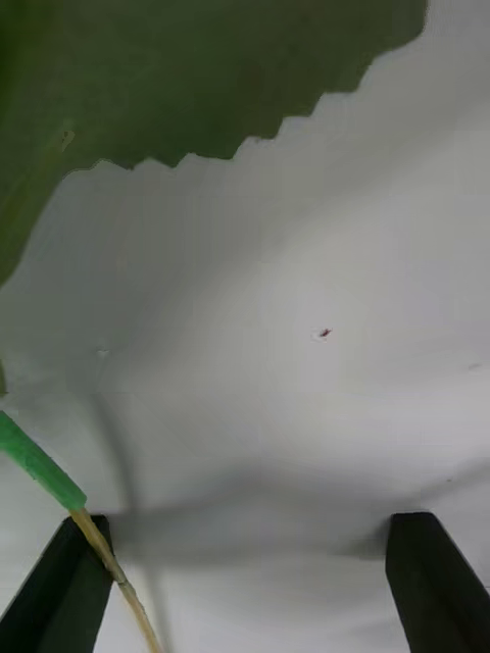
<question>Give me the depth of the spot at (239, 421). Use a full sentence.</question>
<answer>In camera coordinates, the spot at (239, 421) has a depth of 7.0 cm.</answer>
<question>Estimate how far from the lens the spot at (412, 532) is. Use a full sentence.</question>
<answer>Seen from the camera, the spot at (412, 532) lies at a depth of 8.3 cm.</answer>
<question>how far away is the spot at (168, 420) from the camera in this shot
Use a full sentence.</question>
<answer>The spot at (168, 420) has a depth from the camera of 7.0 cm.</answer>
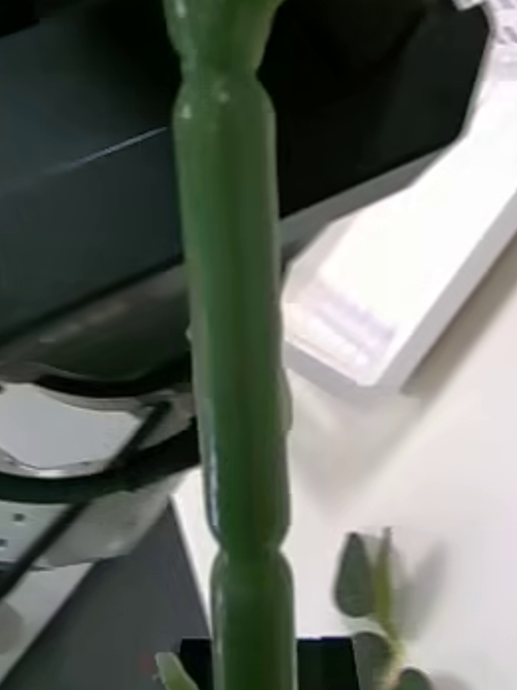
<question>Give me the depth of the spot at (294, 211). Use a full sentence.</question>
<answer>In camera coordinates, the spot at (294, 211) has a depth of 10.9 cm.</answer>
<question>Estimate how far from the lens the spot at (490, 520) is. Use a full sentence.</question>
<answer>Seen from the camera, the spot at (490, 520) lies at a depth of 45.3 cm.</answer>
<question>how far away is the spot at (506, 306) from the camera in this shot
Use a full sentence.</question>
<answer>The spot at (506, 306) has a depth from the camera of 53.9 cm.</answer>
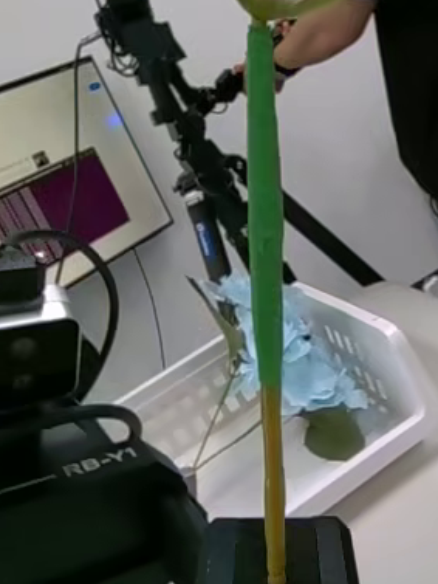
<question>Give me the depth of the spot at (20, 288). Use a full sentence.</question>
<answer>In camera coordinates, the spot at (20, 288) has a depth of 22.4 cm.</answer>
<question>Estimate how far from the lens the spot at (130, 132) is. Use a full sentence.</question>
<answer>Seen from the camera, the spot at (130, 132) lies at a depth of 208.3 cm.</answer>
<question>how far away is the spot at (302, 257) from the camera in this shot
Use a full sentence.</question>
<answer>The spot at (302, 257) has a depth from the camera of 222.8 cm.</answer>
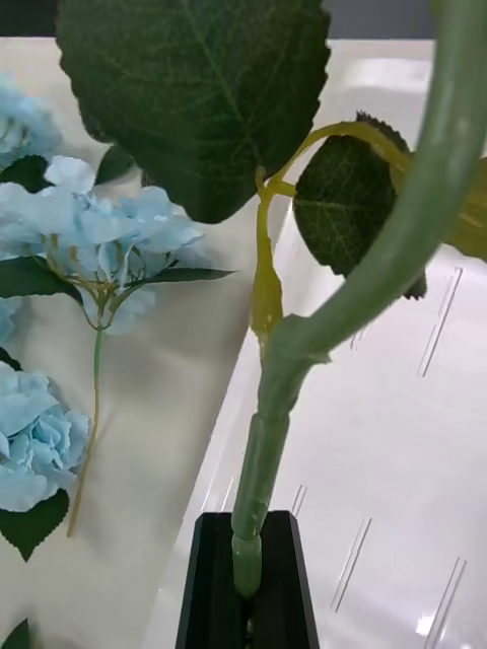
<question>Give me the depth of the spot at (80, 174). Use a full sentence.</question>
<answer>In camera coordinates, the spot at (80, 174) has a depth of 27.0 cm.</answer>
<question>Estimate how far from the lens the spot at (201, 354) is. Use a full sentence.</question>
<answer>Seen from the camera, the spot at (201, 354) lies at a depth of 32.9 cm.</answer>
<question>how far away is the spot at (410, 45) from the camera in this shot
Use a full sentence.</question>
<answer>The spot at (410, 45) has a depth from the camera of 28.9 cm.</answer>
